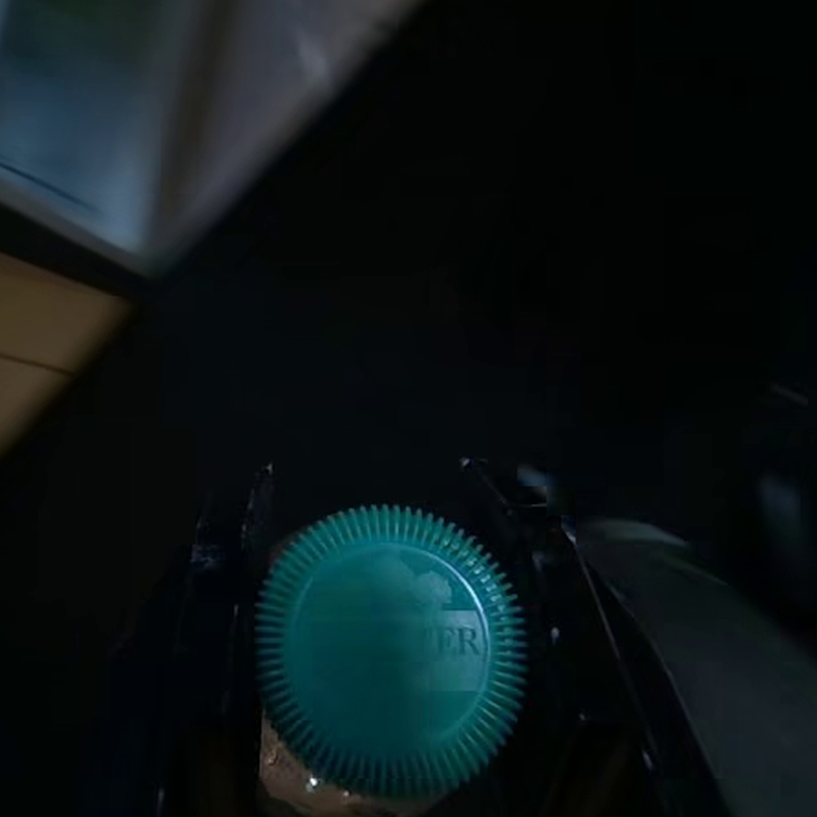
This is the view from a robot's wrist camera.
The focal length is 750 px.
Input: How wide does the hand have to open to take the teal ribbed cap in centimetres? Round it. Leave out the unit.
Output: 3
Input: Checking: how far is the teal ribbed cap from my camera right now in centimetres? Round it. Leave out the unit.
Output: 7
